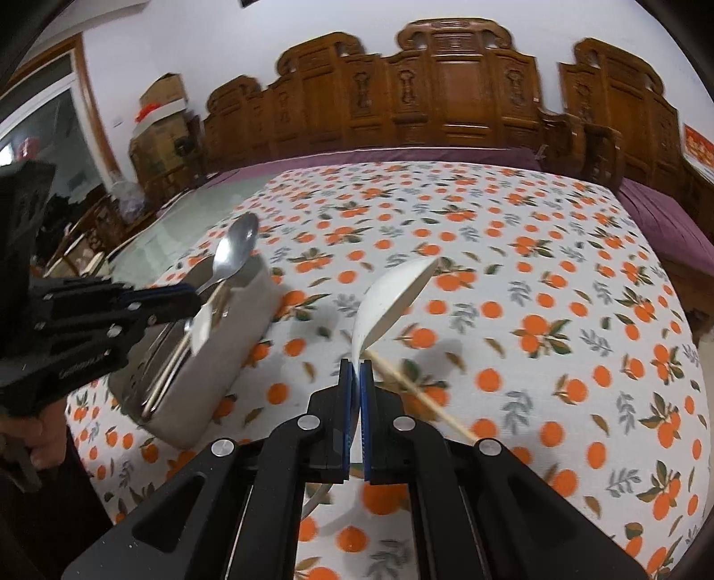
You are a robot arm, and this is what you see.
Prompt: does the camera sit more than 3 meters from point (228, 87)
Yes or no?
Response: No

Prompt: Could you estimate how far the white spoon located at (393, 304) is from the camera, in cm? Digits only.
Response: 11.8

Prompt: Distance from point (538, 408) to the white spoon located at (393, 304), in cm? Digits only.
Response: 14.7

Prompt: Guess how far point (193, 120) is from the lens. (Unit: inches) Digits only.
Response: 60.6

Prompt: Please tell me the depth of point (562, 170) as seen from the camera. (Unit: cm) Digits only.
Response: 51.7

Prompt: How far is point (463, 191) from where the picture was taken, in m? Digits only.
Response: 0.415

